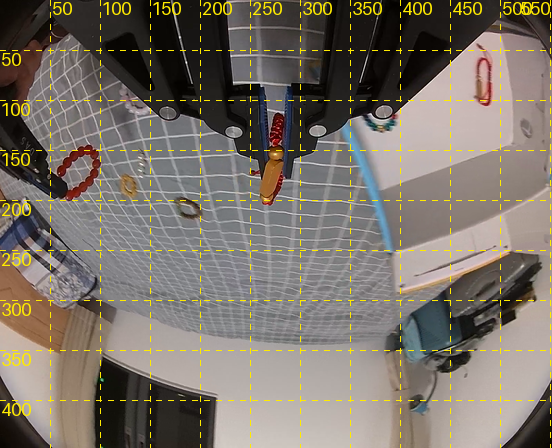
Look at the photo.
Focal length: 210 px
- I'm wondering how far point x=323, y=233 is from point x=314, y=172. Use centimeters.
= 15.1
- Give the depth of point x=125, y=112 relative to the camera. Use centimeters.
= 23.2
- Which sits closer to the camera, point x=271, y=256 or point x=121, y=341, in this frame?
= point x=271, y=256
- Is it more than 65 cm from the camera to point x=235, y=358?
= Yes
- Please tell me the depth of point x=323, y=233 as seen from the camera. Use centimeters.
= 41.4
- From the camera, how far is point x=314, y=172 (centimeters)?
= 30.3
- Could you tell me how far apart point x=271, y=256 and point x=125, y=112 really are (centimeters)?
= 43.0
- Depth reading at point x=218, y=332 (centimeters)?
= 97.1
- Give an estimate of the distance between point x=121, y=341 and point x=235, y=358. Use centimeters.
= 75.1
